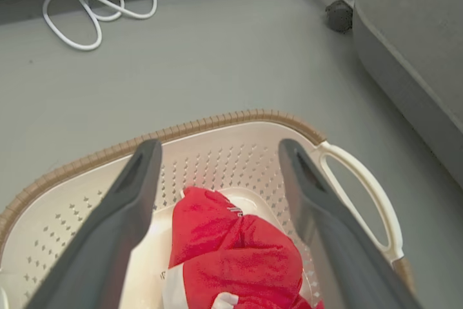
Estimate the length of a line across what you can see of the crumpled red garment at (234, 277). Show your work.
Real size ≈ 13.9 cm
Endpoints: (164, 277), (304, 277)
Size in pixels = 304 - 164 = 140 px
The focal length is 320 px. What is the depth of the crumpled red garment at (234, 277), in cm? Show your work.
Distance from the camera = focal length × real size / size in pixels = 320 × 13.9 / 140 = 31.8 cm
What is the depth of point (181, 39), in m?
0.558
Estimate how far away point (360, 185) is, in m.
0.472
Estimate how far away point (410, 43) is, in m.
0.422
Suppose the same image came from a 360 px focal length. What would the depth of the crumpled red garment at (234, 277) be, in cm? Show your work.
Distance from the camera = focal length × real size / size in pixels = 360 × 13.9 / 140 = 35.7 cm
